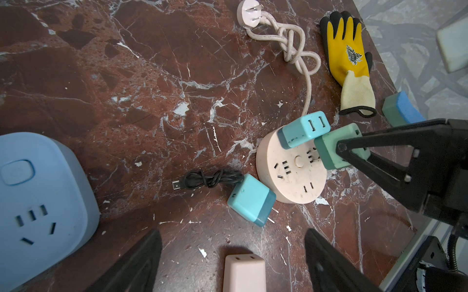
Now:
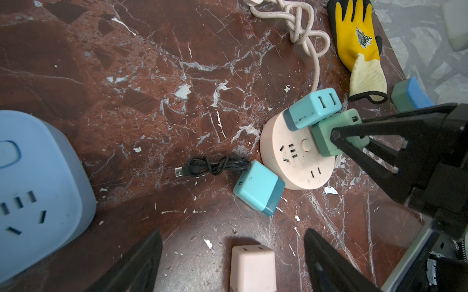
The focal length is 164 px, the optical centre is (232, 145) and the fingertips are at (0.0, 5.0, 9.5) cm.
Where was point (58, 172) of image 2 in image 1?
[67, 187]
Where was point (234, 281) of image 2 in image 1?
[226, 289]
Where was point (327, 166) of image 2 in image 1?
[320, 181]
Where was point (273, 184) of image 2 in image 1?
[264, 196]
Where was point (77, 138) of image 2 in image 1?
[83, 154]
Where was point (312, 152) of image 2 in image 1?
[305, 168]
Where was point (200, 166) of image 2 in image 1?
[196, 179]
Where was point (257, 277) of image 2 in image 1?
[248, 285]
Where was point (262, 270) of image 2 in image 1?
[253, 279]
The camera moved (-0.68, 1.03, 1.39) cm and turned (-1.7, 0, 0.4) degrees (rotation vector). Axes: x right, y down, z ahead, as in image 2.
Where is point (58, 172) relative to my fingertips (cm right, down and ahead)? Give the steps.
Same point in image 1: (67, 187)
Lens distortion: small
Without the rotation = (67, 187) rotated by (1.7, 0, -0.4) degrees = (68, 183)
Disparity in y = 183 - 172 = 11 px
Pixels from centre = 183 - 145 = 38 px
Depth = (focal length × move down - pixels from centre × move ahead) / disparity = (164 × 1.03 - 38 × 1.39) / 11 = (168.92 - 52.82) / 11 = 116.1 / 11 = 10.6 cm
Right of the camera = (x - centre x) × depth / focal length = (58 - 232) × 10.6 / 164 = -11.2 cm
Down from the camera = (y - centre y) × depth / focal length = (172 - 145) × 10.6 / 164 = 1.7 cm
From the fingertips = (right, down, depth) - fingertips = (-11.2, 1.7, 10.6) - (0.0, 5.0, 9.5) = (-11.2, -3.3, 1.1) cm
Would the fingertips close on that exact spot? no
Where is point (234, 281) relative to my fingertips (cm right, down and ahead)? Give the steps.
Same point in image 1: (226, 289)
Lens distortion: small
Without the rotation = (226, 289) rotated by (1.7, 0, -0.4) degrees = (227, 281)
Disparity in x = 227 - 234 = -7 px, too small to triangulate
Depth ≈ 15.6 cm
Right of the camera ≈ 0.2 cm
Down from the camera ≈ 12.2 cm
From the fingertips = (right, down, depth) - fingertips = (0.2, 12.2, 15.6) - (0.0, 5.0, 9.5) = (0.2, 7.2, 6.1) cm
Would the fingertips close on that exact spot? no
